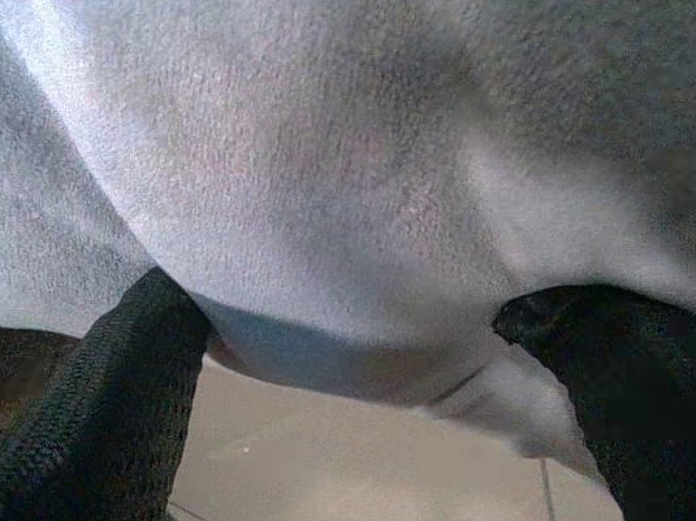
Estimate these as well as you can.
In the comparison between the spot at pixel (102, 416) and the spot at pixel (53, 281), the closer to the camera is the spot at pixel (102, 416).
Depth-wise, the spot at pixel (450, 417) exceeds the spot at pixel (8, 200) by 1.8 inches.
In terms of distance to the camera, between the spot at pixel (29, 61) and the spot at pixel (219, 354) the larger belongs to the spot at pixel (219, 354).
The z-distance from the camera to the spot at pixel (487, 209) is 2.8 inches.
